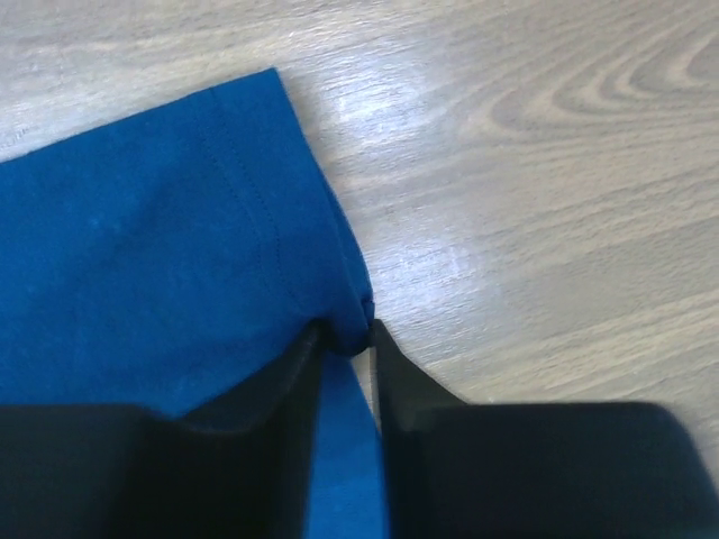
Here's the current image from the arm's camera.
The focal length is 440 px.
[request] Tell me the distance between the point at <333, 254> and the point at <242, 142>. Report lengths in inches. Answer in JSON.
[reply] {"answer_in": 1.8}
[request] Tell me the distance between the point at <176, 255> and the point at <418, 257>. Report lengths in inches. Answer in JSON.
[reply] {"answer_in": 3.1}
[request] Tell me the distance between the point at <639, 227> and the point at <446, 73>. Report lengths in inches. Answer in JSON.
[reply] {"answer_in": 3.7}
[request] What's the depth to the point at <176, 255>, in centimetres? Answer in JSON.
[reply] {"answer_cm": 14.0}
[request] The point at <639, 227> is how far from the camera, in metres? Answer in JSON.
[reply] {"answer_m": 0.166}
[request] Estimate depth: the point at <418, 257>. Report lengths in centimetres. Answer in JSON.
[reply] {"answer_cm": 15.4}
